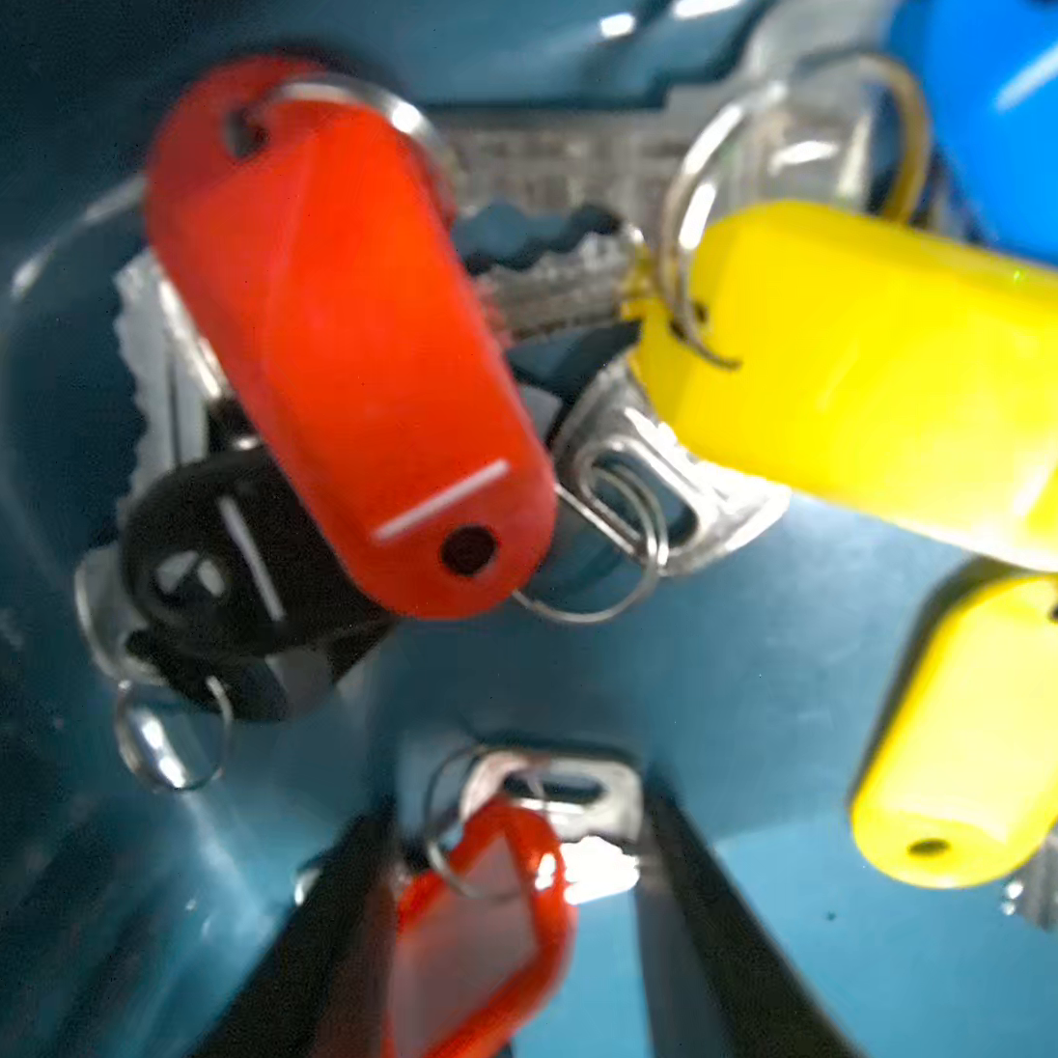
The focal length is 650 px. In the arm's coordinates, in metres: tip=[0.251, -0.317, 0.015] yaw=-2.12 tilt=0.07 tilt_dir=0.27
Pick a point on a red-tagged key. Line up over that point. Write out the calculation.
Red-tagged key: pixel (486, 939)
Going straight down, the gripper lands at: (502, 852)
Error right in the image ≈ -0.002 m
Error up in the image ≈ 0.003 m
Image right, in the arm's axes = (cos(yaw), sin(yaw)) = (cos(-2.12), sin(-2.12)) = (-0.522, -0.853)
Image up, in the arm's axes = (-sin(yaw), cos(yaw)) = (0.853, -0.522)
Move = error right × image right + error up × image up = -0.002 × (-0.522, -0.853) + 0.003 × (0.853, -0.522) = (0.004, 0.000) m
New position = tip + move = (0.251, -0.317) + (0.004, 0.000) = (0.255, -0.317) m
Distance to move = √(0.004² + 0.000²) = 0.004 m
Already lined up (within 0.02 m)? 0.004 < 0.02, so yes
